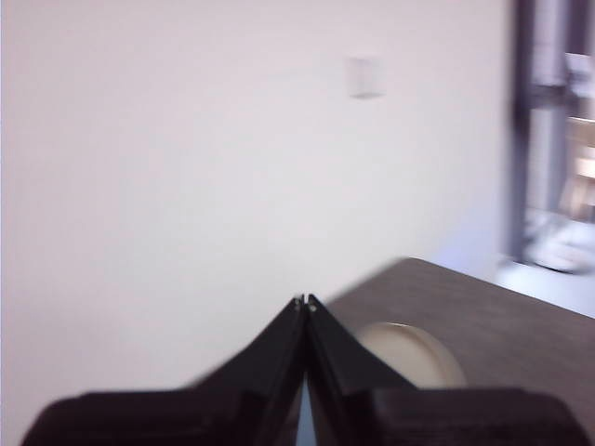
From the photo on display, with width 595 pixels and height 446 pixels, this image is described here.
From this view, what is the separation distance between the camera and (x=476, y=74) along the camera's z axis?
131.7 cm

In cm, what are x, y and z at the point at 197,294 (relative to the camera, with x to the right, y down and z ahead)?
(-20.0, 13.2, 79.0)

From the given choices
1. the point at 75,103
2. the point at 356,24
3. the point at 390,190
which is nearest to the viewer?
the point at 75,103

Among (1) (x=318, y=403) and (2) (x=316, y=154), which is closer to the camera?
(1) (x=318, y=403)

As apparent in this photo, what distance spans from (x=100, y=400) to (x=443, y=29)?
1.28m

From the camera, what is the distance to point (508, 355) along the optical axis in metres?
0.83

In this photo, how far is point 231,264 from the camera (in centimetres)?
82.7

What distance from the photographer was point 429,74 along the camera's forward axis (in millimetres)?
1134

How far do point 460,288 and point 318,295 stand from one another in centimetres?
36.7

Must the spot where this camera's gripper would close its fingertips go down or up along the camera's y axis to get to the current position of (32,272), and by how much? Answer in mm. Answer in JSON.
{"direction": "down", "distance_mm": 42}

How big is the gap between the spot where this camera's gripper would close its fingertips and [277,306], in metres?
0.83

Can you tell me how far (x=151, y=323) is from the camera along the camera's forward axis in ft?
2.42

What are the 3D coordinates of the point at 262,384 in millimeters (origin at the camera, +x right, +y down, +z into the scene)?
(-8, 31, 80)

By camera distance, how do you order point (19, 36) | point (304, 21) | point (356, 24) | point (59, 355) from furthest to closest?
point (356, 24) > point (304, 21) > point (59, 355) > point (19, 36)

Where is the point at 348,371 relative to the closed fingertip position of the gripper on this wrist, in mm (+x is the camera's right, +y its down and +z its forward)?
(9, 3, -48)

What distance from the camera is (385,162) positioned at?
3.565 feet

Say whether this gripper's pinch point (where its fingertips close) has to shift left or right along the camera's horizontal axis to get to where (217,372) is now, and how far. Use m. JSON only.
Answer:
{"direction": "left", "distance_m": 0.018}

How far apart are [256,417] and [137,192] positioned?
656mm

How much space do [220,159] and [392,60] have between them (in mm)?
528

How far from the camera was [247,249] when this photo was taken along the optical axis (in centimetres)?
84.6

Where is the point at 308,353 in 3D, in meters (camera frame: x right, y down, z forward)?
(0.001, 0.034, 0.112)

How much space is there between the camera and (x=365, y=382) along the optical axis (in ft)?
0.27

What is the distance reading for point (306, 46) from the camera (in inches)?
32.51

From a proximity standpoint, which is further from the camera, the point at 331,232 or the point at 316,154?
the point at 331,232

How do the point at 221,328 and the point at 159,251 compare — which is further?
the point at 221,328

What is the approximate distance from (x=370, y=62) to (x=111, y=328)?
762mm

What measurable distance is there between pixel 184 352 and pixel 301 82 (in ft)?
1.87
